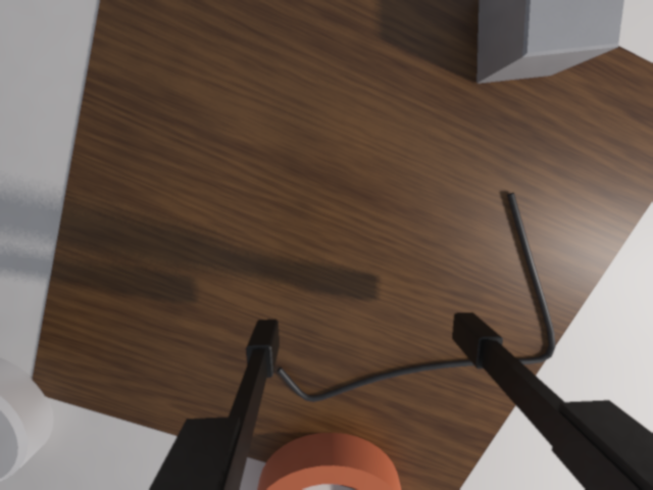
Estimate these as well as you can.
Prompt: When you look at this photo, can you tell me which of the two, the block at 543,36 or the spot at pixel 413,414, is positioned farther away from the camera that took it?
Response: spot at pixel 413,414

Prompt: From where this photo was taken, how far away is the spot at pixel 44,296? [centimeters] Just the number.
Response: 18.1

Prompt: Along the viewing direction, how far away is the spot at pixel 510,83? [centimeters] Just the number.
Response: 15.2

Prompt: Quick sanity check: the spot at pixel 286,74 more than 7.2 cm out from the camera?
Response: yes

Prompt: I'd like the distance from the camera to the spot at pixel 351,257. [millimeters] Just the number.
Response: 175

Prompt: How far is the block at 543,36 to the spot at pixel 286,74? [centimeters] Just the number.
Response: 11.2

